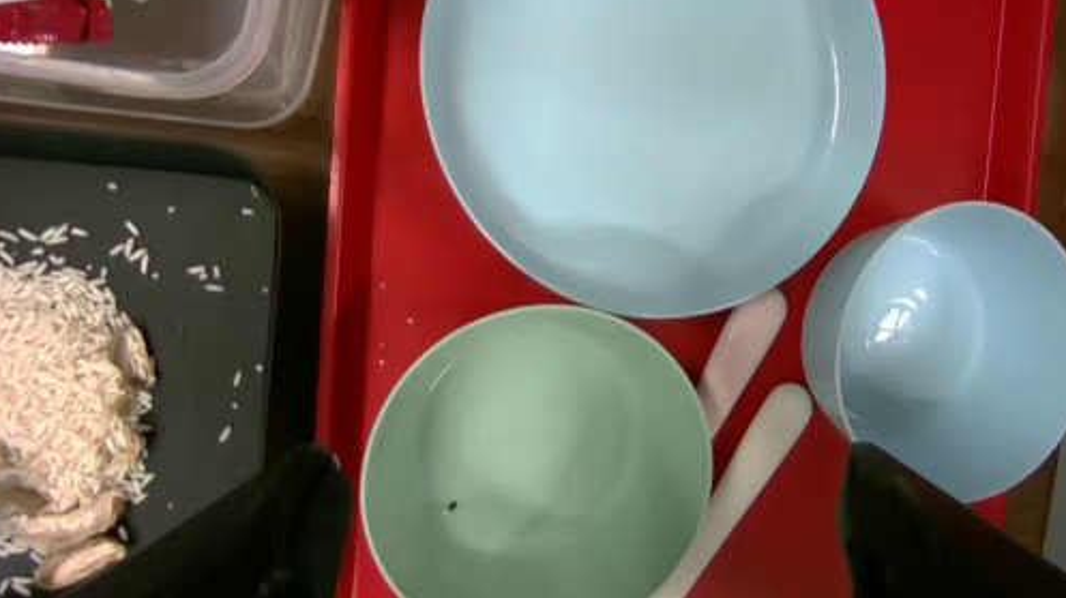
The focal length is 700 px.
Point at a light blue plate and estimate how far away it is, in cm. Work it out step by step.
Location: (653, 50)
Opposite edges: (423, 81), (882, 81)
Apparent size = 882 - 423 = 459 px
True size ~ 18.0 cm
Depth = focal length * true size / apparent size = 700 * 18.0 / 459 = 27.5 cm
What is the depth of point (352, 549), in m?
0.265
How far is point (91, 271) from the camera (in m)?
0.241
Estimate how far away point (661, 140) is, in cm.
28.3
